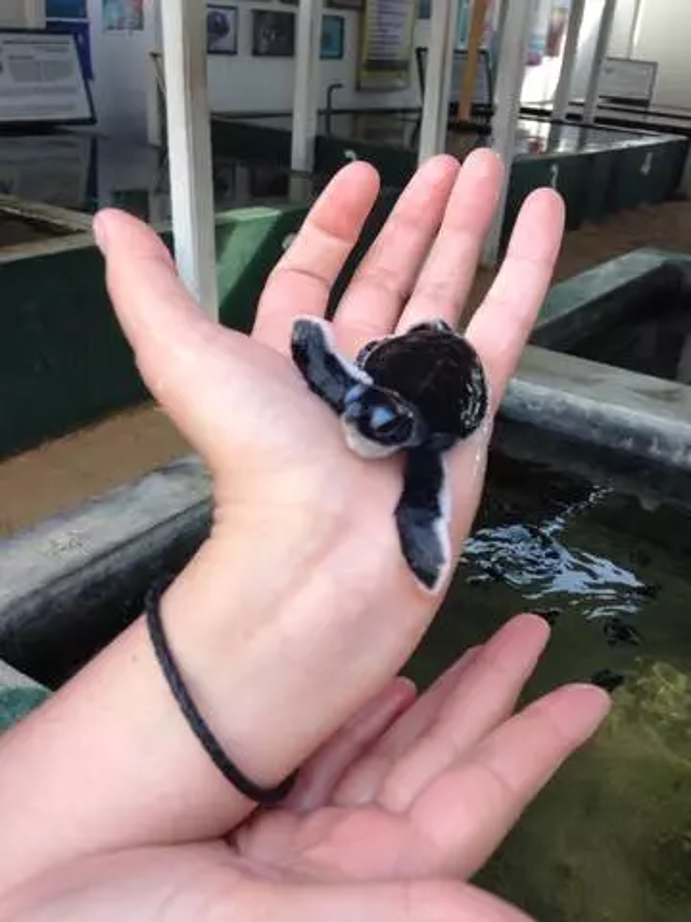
Question: What's the distance to the black string bracelet at (194,713) from the camera position in centimetres? Leave out the unit.
Answer: 39.1

Question: Length of the straight line joining the black string bracelet at (194,713) and the baby sea turtle at (404,417) in centimetres? Leave out the unit.
Answer: 10.0

Question: How far away from the viewer does the baby sea turtle at (404,417) sit in centimetres? Leave out the unit.
Answer: 40.0

Question: Quick one: depth of point (461,392) in centimetres? Leave out the unit.
Answer: 41.3

Question: How much distance separates the camera from point (223,442) in centimetres? Leave out the unit.
Answer: 40.1

Question: How far apart, point to point, are point (461,392) and point (223,442) in centimetres? Leave out the unit.
Answer: 7.0

